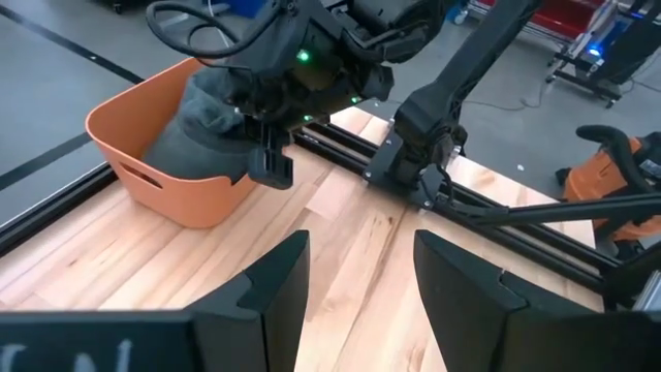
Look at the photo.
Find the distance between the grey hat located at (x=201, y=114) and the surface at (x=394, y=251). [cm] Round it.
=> Roughly 32 centimetres in a straight line.
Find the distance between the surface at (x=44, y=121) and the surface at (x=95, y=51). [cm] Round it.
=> Roughly 70 centimetres in a straight line.
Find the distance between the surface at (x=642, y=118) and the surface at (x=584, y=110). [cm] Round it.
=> Roughly 68 centimetres in a straight line.
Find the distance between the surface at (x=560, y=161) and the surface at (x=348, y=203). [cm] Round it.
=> Roughly 242 centimetres in a straight line.
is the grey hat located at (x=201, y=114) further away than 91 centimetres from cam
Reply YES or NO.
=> NO
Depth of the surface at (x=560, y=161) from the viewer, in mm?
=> Depth: 2357 millimetres.
